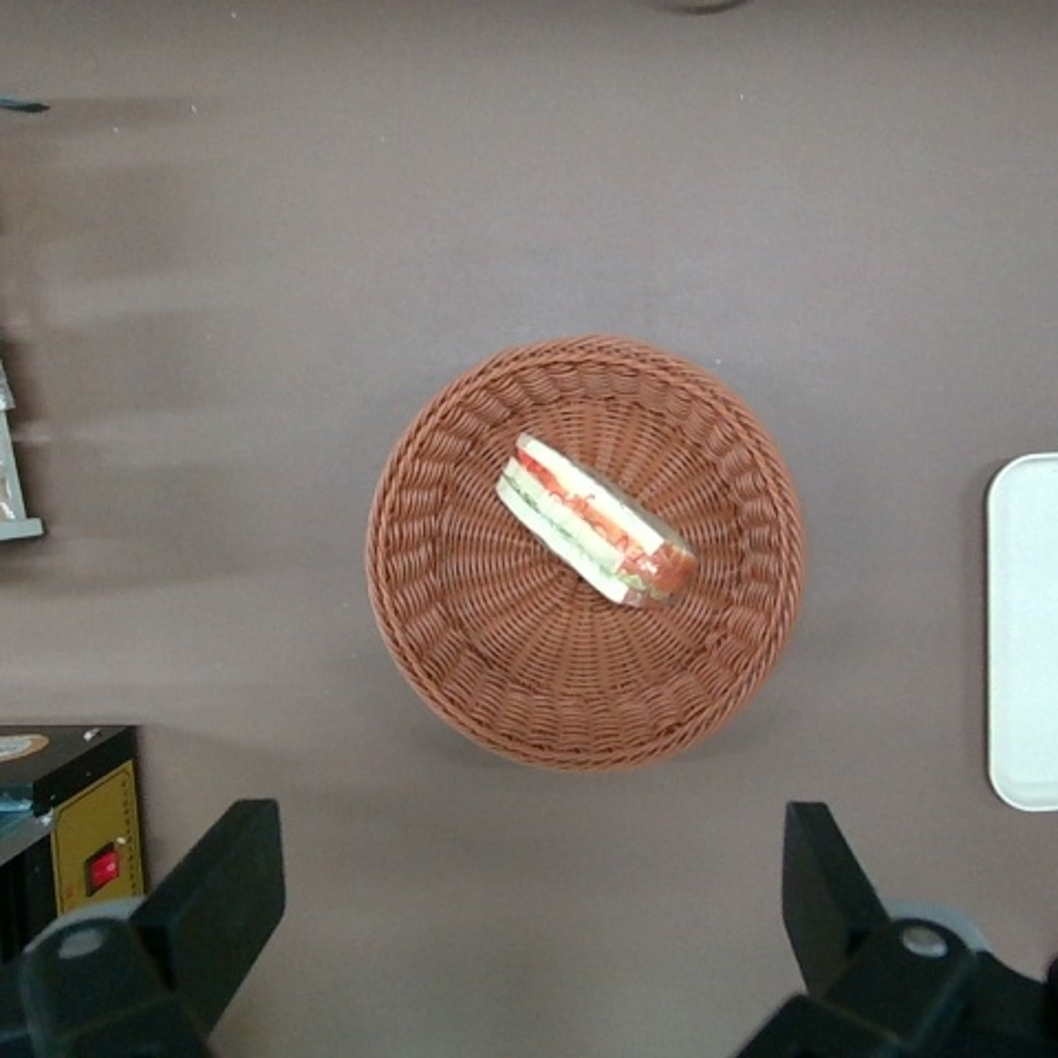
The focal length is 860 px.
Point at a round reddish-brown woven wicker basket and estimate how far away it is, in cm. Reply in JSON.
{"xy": [444, 640], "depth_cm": 61.0}
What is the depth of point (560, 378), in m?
0.578
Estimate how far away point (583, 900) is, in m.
0.655
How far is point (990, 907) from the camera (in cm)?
65.0
